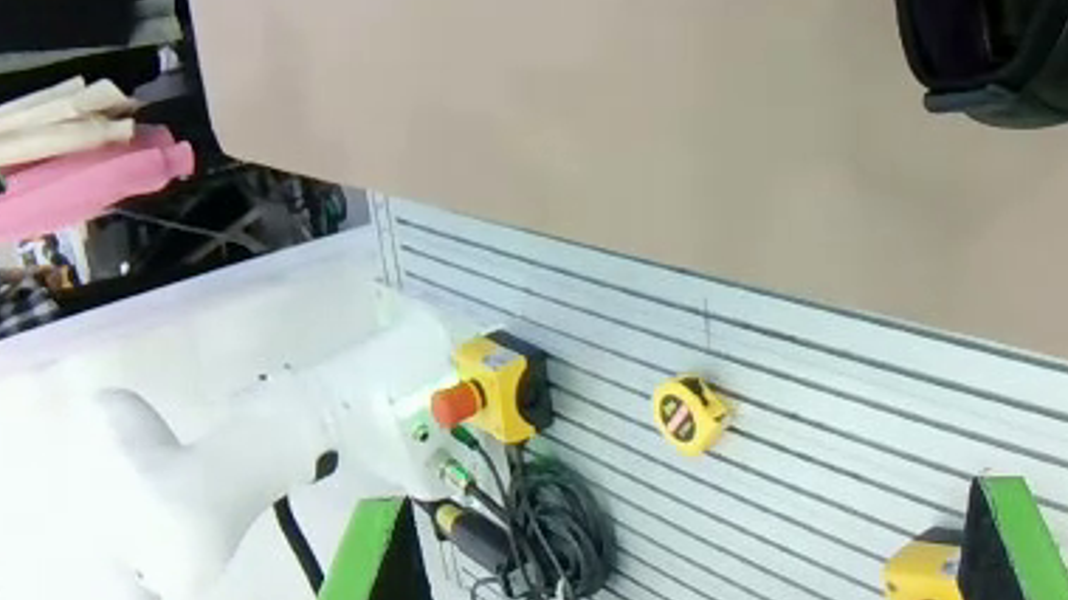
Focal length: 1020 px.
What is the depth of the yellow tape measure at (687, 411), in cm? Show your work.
Physical size ~ 5.9 cm
Endpoints: (662, 386), (716, 440)
Apparent size = sqrt((716 - 662)**2 + (440 - 386)**2) = 76 px
Distance = focal length * physical size / apparent size = 1020 * 5.9 / 76 = 79.2 cm
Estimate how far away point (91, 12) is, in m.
1.647
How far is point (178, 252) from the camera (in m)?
3.343
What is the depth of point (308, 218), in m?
3.277
